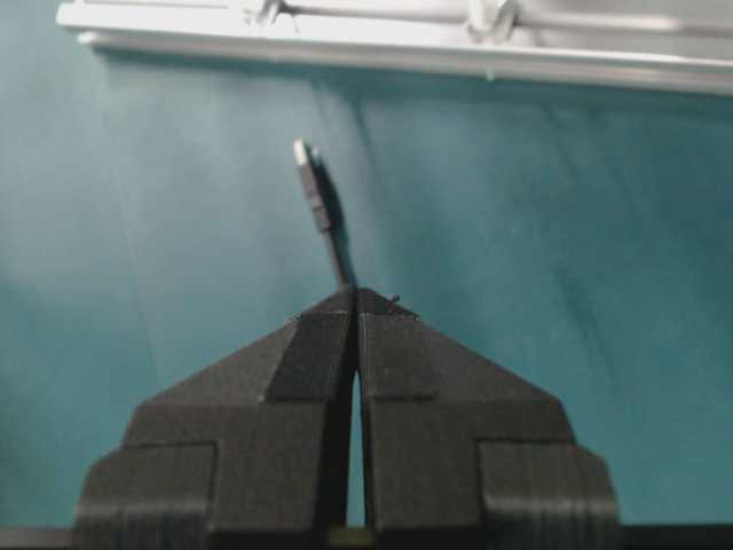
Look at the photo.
lens-to-surface at 160,179 distance (cm):
41.3
closest between the surface at 605,221 and the surface at 328,60:
surface at 605,221
less depth (the surface at 580,482 vs the surface at 411,178):
surface at 580,482
